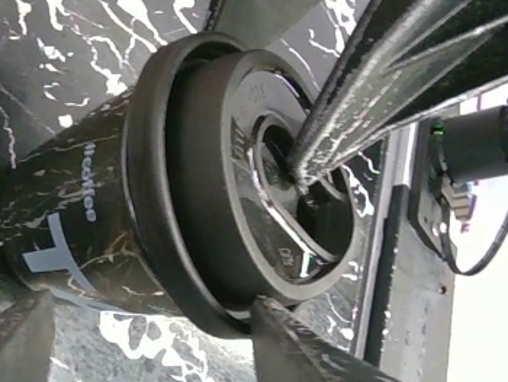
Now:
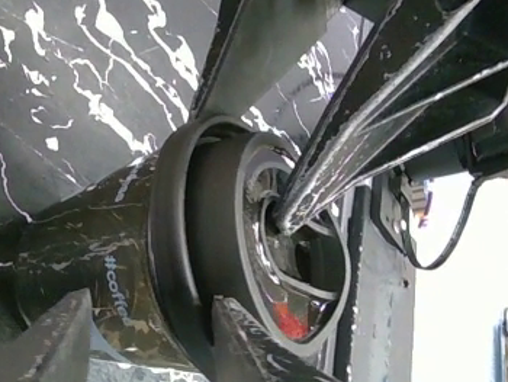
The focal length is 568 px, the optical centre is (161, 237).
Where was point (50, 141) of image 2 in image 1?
[63, 119]
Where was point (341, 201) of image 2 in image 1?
[377, 199]
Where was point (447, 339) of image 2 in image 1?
[488, 351]
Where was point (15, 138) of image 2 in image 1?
[25, 113]
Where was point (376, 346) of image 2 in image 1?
[409, 353]
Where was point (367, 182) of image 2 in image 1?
[406, 181]
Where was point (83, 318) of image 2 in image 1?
moved
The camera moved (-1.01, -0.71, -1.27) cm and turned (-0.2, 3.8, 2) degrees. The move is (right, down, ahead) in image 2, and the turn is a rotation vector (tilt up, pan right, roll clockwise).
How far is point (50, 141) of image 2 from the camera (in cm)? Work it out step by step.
In image 1: (63, 119)
Lens distortion: small
Without the rotation = (63, 119) rotated by (0.2, -3.8, -2) degrees = (19, 119)
Parallax in x = 19 − 50 = -31 px
Pixels from centre = 19 − 161 = -142 px
Depth = (focal length × move right − pixels from centre × move ahead) / parallax = (568 × (-1.01) − (-142) × (-1.27)) / (-31) = (-573.68 − 180.34) / (-31) = -754.02 / (-31) = 24.3 cm
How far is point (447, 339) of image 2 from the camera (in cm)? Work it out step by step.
In image 1: (488, 351)
Lens distortion: small
Without the rotation = (488, 351) rotated by (0.2, -3.8, -2) degrees = (443, 335)
Parallax in x = 443 − 447 = -4 px, too small to triangulate
Estimated depth ≈ 62.2 cm
